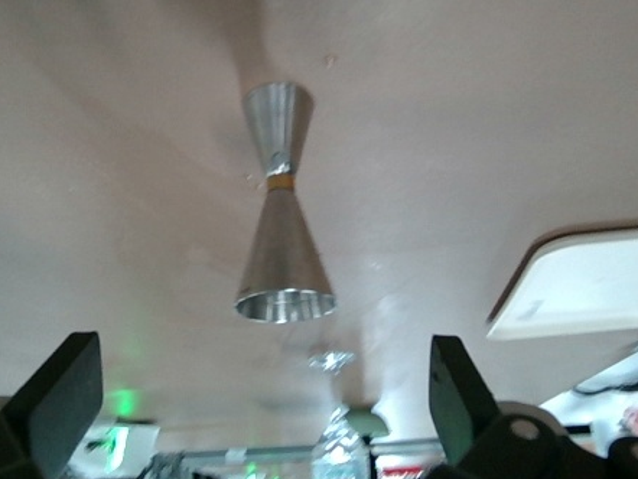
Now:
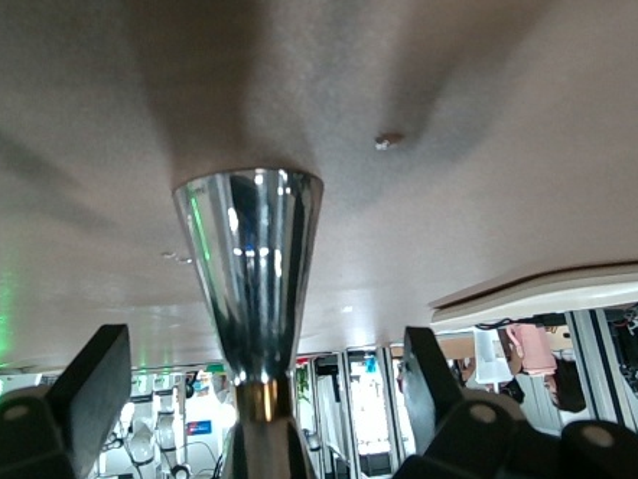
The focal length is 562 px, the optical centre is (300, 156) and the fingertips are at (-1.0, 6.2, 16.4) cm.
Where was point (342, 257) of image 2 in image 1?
[353, 192]
